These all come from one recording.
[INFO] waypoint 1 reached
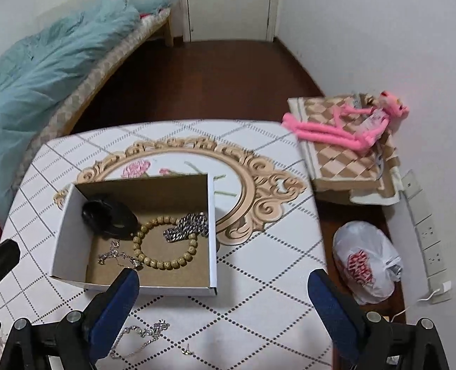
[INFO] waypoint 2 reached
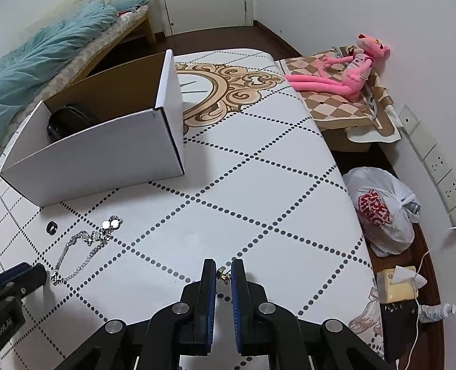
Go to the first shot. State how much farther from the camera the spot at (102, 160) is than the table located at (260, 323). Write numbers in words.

Thirteen centimetres.

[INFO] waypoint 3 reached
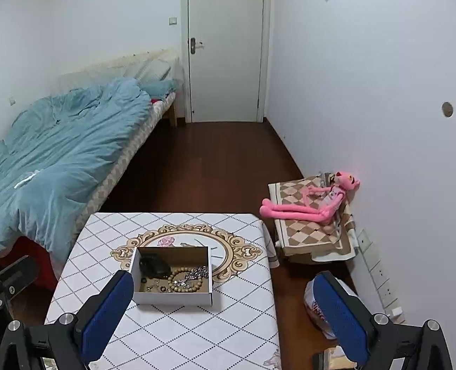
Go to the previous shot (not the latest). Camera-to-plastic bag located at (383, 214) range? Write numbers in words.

Forty-three centimetres.

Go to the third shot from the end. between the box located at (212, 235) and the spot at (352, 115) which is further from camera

The spot at (352, 115).

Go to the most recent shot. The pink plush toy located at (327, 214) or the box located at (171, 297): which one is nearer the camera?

The box.

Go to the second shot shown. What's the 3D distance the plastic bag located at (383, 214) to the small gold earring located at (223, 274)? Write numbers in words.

Forty-nine centimetres.

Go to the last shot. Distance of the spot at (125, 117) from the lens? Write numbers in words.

One hundred nine centimetres.

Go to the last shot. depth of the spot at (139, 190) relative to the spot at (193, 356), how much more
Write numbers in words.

One hundred sixteen centimetres.

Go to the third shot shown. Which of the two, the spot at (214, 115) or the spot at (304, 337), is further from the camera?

The spot at (214, 115).

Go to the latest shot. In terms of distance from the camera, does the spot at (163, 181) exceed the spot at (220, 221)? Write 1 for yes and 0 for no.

1

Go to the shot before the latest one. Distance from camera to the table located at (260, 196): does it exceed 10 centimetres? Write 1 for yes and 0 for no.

1

